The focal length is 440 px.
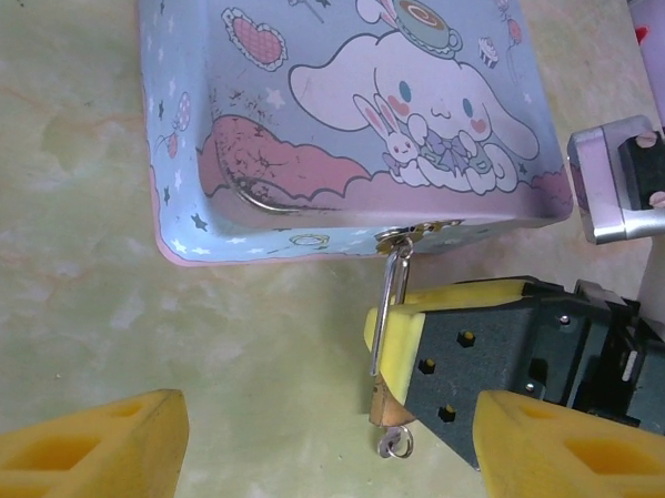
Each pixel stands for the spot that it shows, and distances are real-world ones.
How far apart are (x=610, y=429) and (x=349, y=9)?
13.8 cm

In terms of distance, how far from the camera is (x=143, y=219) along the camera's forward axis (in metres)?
0.163

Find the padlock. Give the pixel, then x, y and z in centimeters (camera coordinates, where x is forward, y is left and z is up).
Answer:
[383, 403], at (19.2, -2.2, -6.8)

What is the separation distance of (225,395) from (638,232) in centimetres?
15.4

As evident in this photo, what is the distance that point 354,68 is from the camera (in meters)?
0.140

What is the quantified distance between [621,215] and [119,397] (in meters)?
0.176

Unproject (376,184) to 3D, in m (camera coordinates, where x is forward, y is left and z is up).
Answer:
(0.132, -0.013, 0.019)

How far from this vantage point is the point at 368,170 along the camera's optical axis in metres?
0.132

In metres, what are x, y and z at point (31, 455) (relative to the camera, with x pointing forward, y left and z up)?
(0.066, 0.047, -0.032)

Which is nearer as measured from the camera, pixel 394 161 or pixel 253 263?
pixel 394 161

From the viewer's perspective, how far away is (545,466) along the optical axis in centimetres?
6.7

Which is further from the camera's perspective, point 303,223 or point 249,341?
point 249,341

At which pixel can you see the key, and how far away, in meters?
(394, 443), 0.202 meters

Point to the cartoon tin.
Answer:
(336,117)

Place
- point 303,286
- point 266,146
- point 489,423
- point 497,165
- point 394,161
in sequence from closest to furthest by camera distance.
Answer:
point 489,423, point 266,146, point 394,161, point 497,165, point 303,286

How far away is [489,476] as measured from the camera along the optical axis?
0.287ft

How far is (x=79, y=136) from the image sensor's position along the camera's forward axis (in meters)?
0.157

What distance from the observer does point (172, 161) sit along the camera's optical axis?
5.42 inches

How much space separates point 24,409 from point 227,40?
123 millimetres

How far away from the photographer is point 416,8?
0.169m
